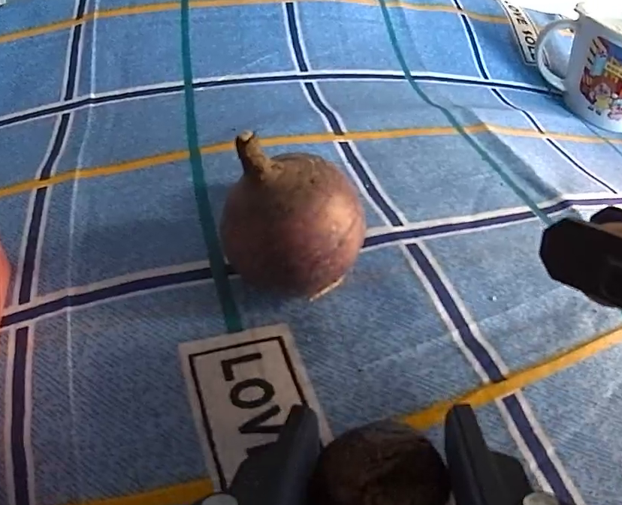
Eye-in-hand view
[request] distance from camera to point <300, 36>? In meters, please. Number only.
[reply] 0.306
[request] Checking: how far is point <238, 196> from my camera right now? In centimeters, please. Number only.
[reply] 14.1
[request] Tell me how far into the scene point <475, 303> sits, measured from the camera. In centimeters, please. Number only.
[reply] 16.4
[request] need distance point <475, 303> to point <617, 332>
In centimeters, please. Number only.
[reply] 6.5
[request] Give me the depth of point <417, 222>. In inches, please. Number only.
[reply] 7.7
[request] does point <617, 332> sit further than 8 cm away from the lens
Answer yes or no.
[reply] Yes
